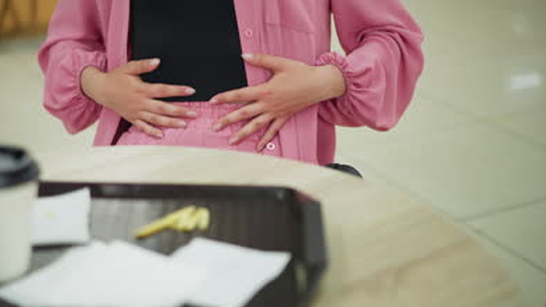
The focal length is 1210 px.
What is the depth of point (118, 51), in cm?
174.6
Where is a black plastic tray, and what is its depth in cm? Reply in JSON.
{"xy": [118, 220], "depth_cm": 133.4}
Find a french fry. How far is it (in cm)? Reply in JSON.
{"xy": [163, 223], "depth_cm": 130.9}
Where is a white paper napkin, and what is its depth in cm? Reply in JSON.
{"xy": [107, 280], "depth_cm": 120.5}
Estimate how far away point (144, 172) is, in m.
1.459
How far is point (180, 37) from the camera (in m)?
1.717
